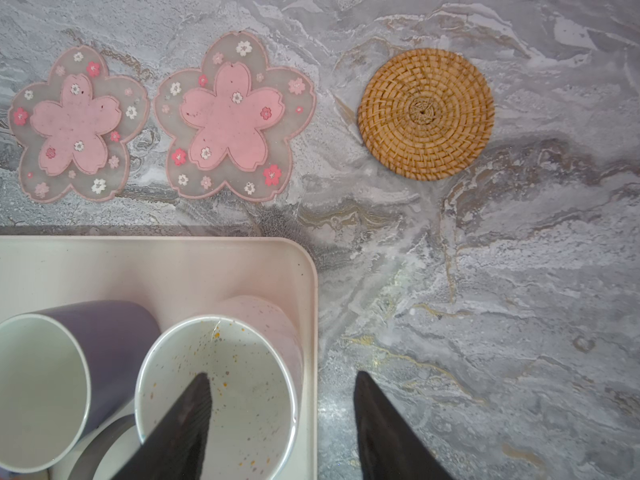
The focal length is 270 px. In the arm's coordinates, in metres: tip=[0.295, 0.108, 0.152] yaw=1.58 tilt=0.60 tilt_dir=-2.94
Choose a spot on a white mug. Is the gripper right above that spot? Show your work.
White mug: at (247, 353)
Spot straight below the gripper: (290, 344)
Error right in the image ≈ -0.042 m
Error up in the image ≈ -0.028 m
Image right, in the arm's axes = (cos(yaw), sin(yaw)) = (cos(1.58), sin(1.58)) = (-0.009, 1.000)
Image up, in the arm's axes = (-sin(yaw), cos(yaw)) = (-1.000, -0.009)
Move = error right × image right + error up × image up = -0.042 × (-0.009, 1.000) + (-0.028) × (-1.000, -0.009) = (0.028, -0.042) m
Target = tip + move = (0.295, 0.108) + (0.028, -0.042) = (0.323, 0.066) m
Distance to move = √(0.028² + (-0.042)²) = 0.050 m
Lined up (within 0.02 m)? 0.050 ≥ 0.02, so no
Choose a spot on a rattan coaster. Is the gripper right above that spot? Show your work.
Rattan coaster: at (426, 114)
Spot straight below the gripper: (290, 344)
Error right in the image ≈ 0.111 m
Error up in the image ≈ 0.160 m
Image right, in the arm's axes = (cos(yaw), sin(yaw)) = (cos(1.58), sin(1.58)) = (-0.009, 1.000)
Image up, in the arm's axes = (-sin(yaw), cos(yaw)) = (-1.000, -0.009)
Move = error right × image right + error up × image up = 0.111 × (-0.009, 1.000) + 0.160 × (-1.000, -0.009) = (-0.161, 0.110) m
Target = tip + move = (0.295, 0.108) + (-0.161, 0.110) = (0.134, 0.218) m
Distance to move = √((-0.161)² + 0.110²) = 0.195 m
Lined up (within 0.02 m)? 0.195 ≥ 0.02, so no
